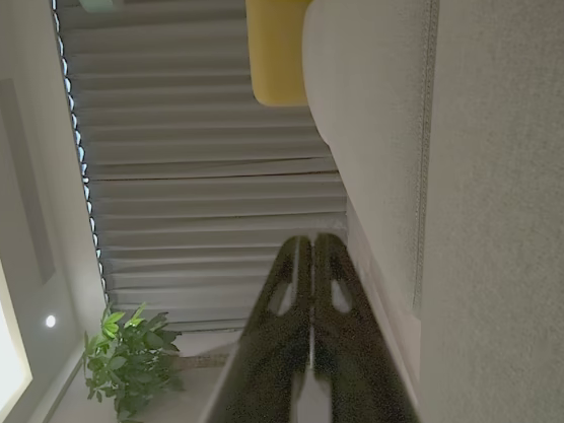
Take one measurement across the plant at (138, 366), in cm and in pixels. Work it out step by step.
Physical size ≈ 58.6 cm
Endpoints: (85, 372), (173, 363)
Apparent size = √((173 - 85)² + (372 - 363)²) = 88 px
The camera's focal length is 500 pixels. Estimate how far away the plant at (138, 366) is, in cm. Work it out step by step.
Depth = focal length × physical size / apparent size = 500 × 58.6 / 88 = 333.0 cm
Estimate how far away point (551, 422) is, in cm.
20.6
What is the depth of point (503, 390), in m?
0.248
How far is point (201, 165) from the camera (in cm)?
380.4
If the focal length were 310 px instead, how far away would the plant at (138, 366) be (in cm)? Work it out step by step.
Depth = focal length × physical size / apparent size = 310 × 58.6 / 88 = 206.4 cm
